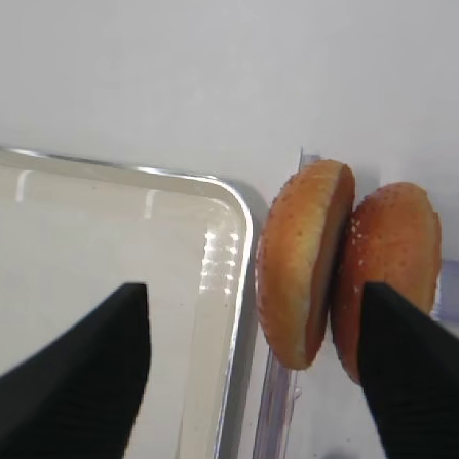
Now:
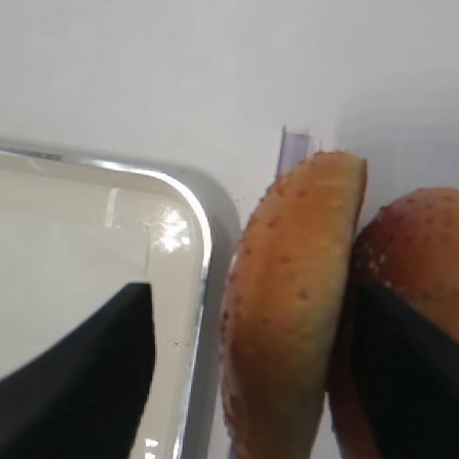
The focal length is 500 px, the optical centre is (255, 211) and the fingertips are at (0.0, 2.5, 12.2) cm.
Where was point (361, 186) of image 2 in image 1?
[343, 180]
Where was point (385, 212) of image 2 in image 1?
[365, 198]
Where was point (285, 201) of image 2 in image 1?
[293, 187]
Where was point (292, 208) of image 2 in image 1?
[296, 190]
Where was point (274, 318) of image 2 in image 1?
[283, 247]
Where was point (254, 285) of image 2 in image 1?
[274, 232]
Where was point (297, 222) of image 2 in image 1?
[298, 197]
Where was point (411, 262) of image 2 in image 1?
[372, 221]
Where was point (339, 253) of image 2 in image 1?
[320, 212]
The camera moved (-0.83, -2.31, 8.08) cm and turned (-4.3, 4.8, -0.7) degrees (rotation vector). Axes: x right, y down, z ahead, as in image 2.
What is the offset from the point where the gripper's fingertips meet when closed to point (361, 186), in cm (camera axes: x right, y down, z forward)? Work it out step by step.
Same point in image 1: (343, 180)
Lens distortion: small
Corrected for the turn = (343, 180) rotated by (4.3, -4.8, 0.7) degrees = (301, 143)
Shift in x = 301 - 361 = -60 px
Pixels from centre = 301 - 255 = 46 px
Depth = (focal length · move right - pixels from centre · move ahead) / shift = (500 · (-0.83) - 46 · 8.08) / (-60) = (-415 - 371.68) / (-60) = -786.68 / (-60) = 13.1 cm
Right of the camera = (x - centre x) · depth / focal length = (361 - 255) · 13.1 / 500 = 2.8 cm
Down from the camera = (y - centre y) · depth / focal length = (186 - 211) · 13.1 / 500 = -0.7 cm
Offset = (right, down, depth) - fingertips = (2.8, -0.7, 13.1) - (0.0, 2.5, 12.2) = (2.8, -3.2, 0.9) cm
Between the fingers? no
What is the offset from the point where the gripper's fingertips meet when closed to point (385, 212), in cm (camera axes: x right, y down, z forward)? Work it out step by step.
Same point in image 1: (365, 198)
Lens distortion: small
Corrected for the turn = (365, 198) rotated by (4.3, -4.8, 0.7) degrees = (323, 162)
Shift in x = 323 - 385 = -62 px
Pixels from centre = 323 - 255 = 68 px
Depth = (focal length · move right - pixels from centre · move ahead) / shift = (500 · (-0.83) - 68 · 8.08) / (-62) = (-415 - 549.44) / (-62) = -964.44 / (-62) = 15.6 cm
Right of the camera = (x - centre x) · depth / focal length = (385 - 255) · 15.6 / 500 = 4.1 cm
Down from the camera = (y - centre y) · depth / focal length = (212 - 211) · 15.6 / 500 = 0.0 cm
Offset = (right, down, depth) - fingertips = (4.1, 0.0, 15.6) - (0.0, 2.5, 12.2) = (4.1, -2.5, 3.4) cm
Between the fingers? no
